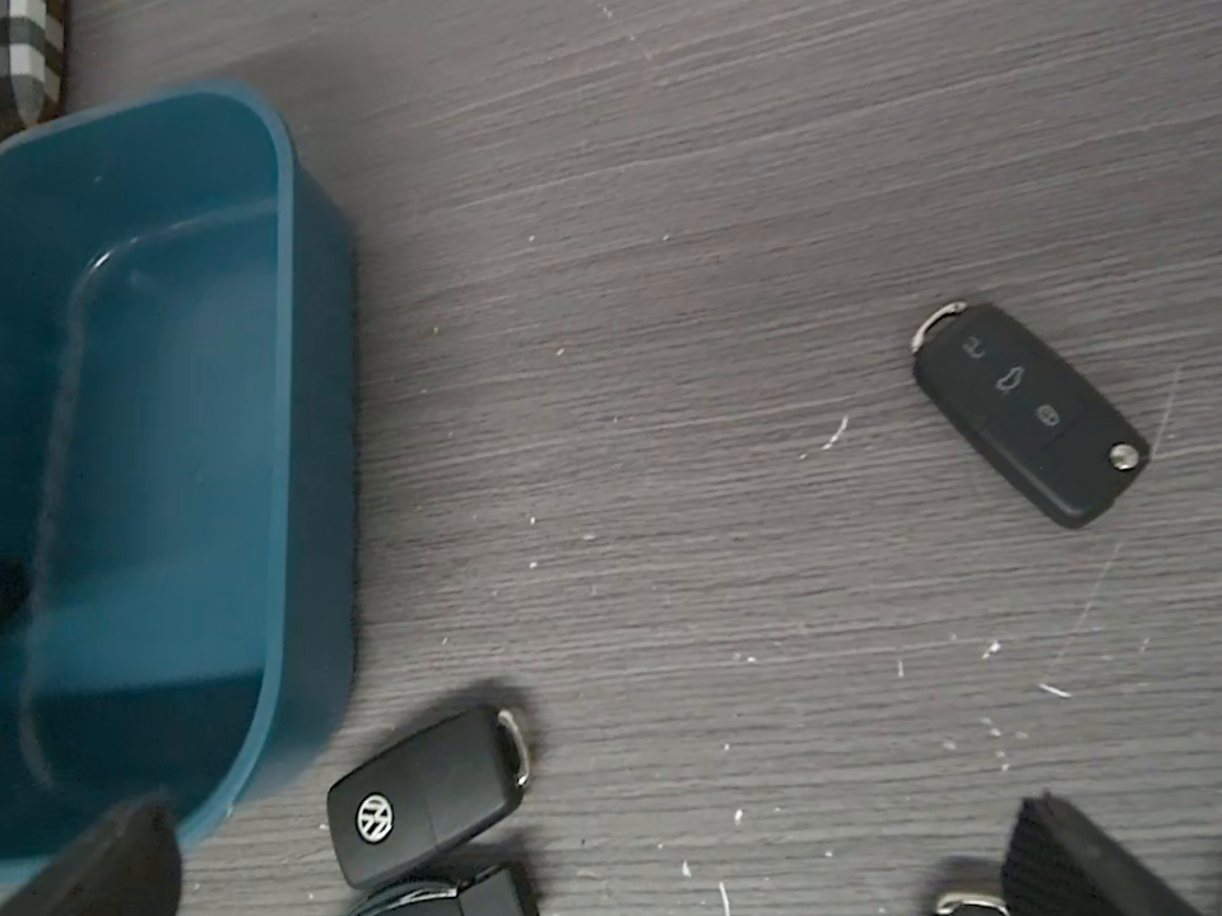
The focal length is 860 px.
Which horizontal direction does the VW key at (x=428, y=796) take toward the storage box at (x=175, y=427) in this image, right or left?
left
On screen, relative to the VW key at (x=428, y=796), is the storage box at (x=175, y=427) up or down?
up
